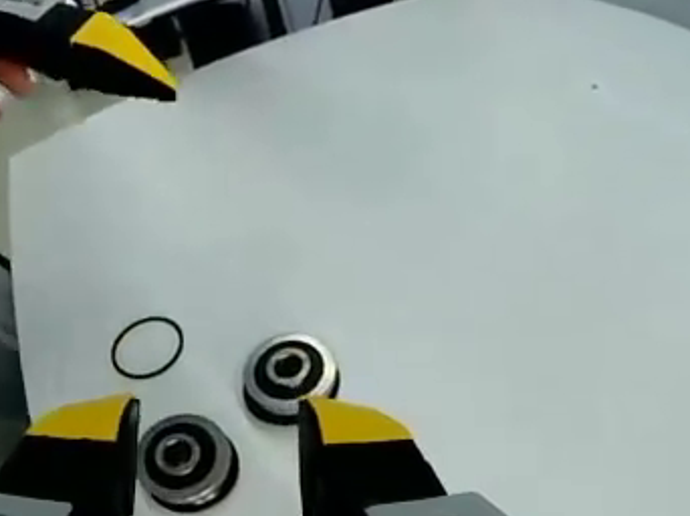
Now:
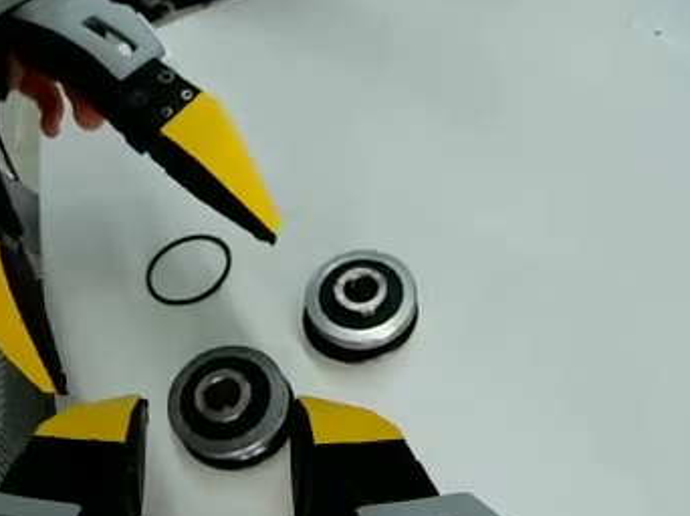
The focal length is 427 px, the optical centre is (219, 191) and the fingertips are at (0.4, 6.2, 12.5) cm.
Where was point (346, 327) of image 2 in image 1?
[277, 398]
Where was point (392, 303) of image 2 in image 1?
[315, 376]
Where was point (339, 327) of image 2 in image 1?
[272, 398]
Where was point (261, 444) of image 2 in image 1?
[212, 491]
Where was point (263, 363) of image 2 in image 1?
[210, 428]
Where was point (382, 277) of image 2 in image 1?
[306, 355]
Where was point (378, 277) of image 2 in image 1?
[303, 355]
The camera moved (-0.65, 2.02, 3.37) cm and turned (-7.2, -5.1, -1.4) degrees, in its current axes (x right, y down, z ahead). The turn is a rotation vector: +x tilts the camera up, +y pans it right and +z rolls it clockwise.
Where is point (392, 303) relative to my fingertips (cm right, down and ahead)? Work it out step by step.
Same point in image 1: (315, 376)
Lens distortion: too large to triangulate
Estimated depth: about 13.8 cm
Right of the camera: about 6.1 cm
Down from the camera: about 4.0 cm
From the fingertips = (right, down, depth) - fingertips = (6.1, 4.0, 13.8) - (0.4, 6.2, 12.5) = (5.7, -2.2, 1.3) cm
Would the fingertips close on that exact spot? no
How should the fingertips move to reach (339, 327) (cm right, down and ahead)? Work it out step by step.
Same point in image 1: (272, 398)
Lens distortion: too large to triangulate
Estimated depth: about 13.9 cm
Right of the camera: about 4.2 cm
Down from the camera: about 4.8 cm
From the fingertips = (right, down, depth) - fingertips = (4.2, 4.8, 13.9) - (0.4, 6.2, 12.5) = (3.8, -1.4, 1.4) cm
Would the fingertips close on that exact spot? maybe
